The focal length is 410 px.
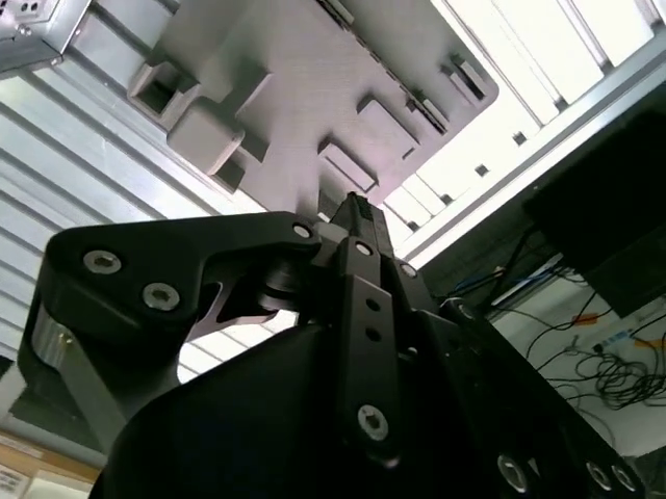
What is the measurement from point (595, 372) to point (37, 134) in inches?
72.09

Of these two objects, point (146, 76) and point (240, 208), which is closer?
point (146, 76)

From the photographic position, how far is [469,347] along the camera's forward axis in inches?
3.83

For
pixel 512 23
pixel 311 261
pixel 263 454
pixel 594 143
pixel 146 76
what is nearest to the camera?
pixel 263 454

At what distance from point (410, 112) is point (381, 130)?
0.03m

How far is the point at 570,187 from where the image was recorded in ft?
3.90

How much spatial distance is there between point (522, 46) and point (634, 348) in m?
1.59

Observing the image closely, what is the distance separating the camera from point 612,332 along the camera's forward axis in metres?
1.43

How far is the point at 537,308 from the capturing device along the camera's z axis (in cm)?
136.3

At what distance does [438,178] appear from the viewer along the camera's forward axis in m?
0.37

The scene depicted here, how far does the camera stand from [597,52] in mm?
313

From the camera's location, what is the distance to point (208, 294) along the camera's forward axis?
0.10 metres

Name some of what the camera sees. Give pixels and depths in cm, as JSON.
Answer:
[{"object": "grey fixture", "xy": [312, 94], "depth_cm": 32.2}]

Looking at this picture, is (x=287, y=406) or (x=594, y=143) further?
(x=594, y=143)

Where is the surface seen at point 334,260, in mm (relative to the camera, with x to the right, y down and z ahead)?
(1, 4, 121)

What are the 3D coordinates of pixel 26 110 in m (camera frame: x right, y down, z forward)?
(-0.252, -0.112, 0.336)

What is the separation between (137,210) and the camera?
1.268 ft

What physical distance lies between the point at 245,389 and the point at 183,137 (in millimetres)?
163
